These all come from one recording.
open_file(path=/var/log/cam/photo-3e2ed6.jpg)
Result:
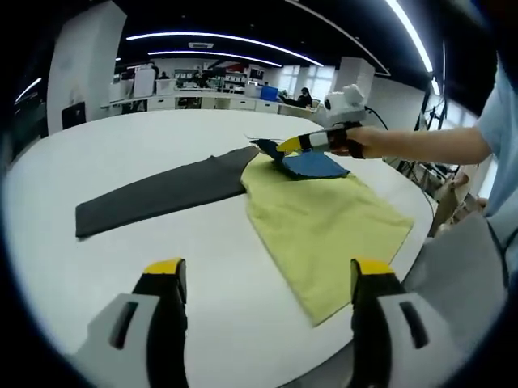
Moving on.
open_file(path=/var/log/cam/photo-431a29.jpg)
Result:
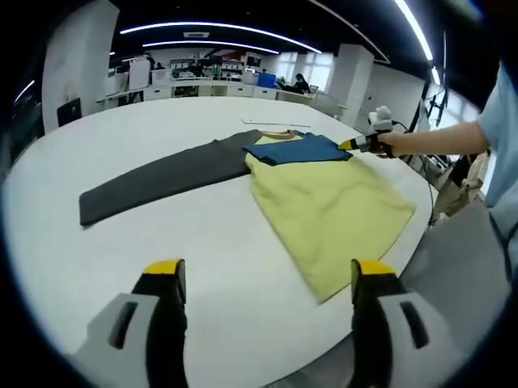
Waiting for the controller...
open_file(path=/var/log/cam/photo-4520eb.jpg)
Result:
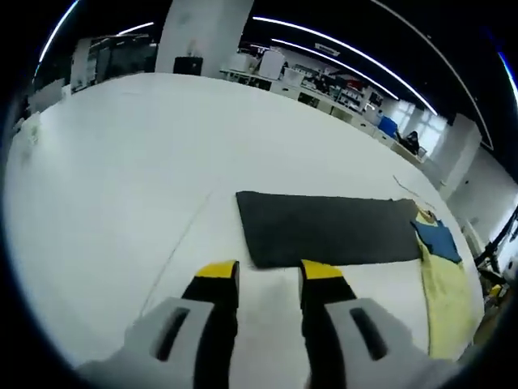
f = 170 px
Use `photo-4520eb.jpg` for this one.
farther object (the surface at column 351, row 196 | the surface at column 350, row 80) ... the surface at column 350, row 80
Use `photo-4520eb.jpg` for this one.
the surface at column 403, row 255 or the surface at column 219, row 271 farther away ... the surface at column 403, row 255
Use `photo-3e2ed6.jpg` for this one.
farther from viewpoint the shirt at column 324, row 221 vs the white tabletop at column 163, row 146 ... the white tabletop
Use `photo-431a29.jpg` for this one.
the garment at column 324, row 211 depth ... 26.0 cm
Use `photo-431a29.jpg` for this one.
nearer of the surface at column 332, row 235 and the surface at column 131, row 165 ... the surface at column 332, row 235
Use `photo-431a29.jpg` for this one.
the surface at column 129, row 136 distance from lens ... 36.0 cm
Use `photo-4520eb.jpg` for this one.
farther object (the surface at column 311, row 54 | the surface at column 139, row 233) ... the surface at column 311, row 54
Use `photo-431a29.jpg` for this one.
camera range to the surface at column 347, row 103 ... 343.9 cm
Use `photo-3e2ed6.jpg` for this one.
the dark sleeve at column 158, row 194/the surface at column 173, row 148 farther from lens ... the surface at column 173, row 148
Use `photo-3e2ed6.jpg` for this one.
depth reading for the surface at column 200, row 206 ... 25.7 cm
